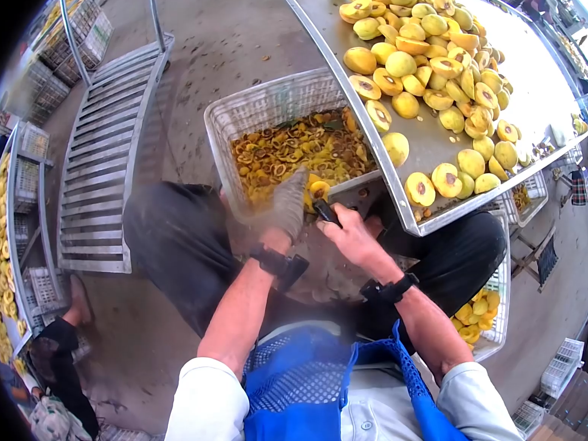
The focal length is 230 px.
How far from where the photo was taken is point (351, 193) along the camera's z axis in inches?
31.61

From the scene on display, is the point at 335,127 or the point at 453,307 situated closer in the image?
the point at 453,307

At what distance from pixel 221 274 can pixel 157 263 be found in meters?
0.11

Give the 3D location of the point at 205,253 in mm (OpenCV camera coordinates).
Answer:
(-141, 50, 344)

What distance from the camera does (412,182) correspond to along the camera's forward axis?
377 mm

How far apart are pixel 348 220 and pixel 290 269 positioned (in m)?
0.13

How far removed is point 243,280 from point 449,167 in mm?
437

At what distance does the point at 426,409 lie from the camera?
0.15m

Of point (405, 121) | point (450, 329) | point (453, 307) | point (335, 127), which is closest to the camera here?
point (450, 329)

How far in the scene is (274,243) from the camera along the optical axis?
37.9cm

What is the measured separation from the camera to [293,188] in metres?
0.40

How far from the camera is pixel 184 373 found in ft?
0.82

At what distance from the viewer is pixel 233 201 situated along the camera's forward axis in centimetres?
54.1

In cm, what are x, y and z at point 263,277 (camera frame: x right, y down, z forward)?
(-5.0, 8.9, 36.0)

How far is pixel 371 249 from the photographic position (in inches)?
13.95

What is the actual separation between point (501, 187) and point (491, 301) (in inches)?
18.18

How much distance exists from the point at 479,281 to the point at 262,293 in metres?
0.41

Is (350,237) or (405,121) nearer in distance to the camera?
(350,237)

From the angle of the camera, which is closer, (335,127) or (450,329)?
(450,329)

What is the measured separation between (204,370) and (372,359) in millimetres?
266

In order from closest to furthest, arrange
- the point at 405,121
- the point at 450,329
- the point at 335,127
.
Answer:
1. the point at 450,329
2. the point at 405,121
3. the point at 335,127

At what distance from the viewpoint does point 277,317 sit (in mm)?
408

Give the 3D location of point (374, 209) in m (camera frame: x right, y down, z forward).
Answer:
(0.287, -0.042, 0.795)
